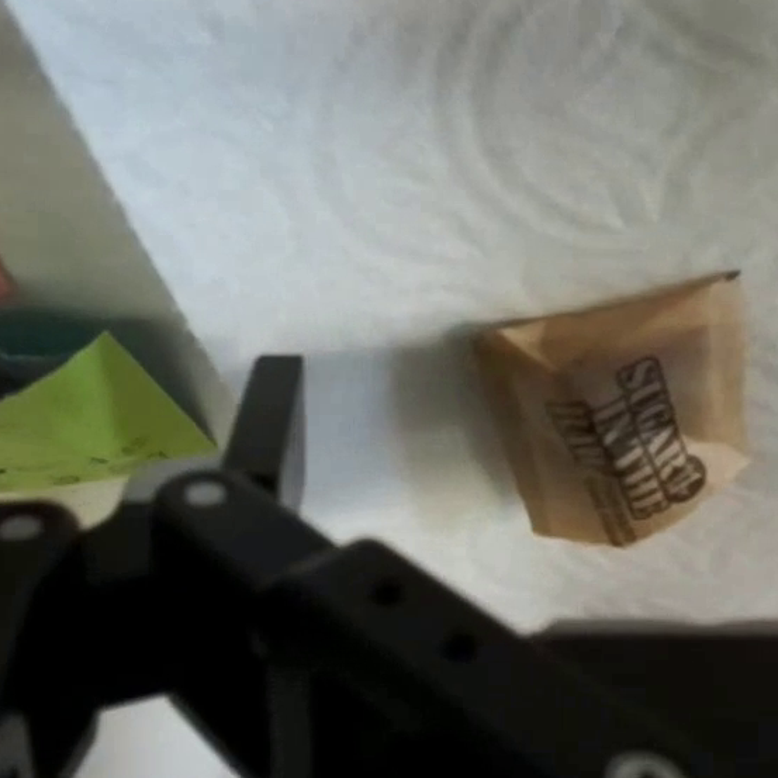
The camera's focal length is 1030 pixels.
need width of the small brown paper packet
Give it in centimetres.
4.3 cm
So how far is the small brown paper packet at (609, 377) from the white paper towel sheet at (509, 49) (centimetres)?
5.9 cm
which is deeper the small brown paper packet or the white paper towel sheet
The small brown paper packet
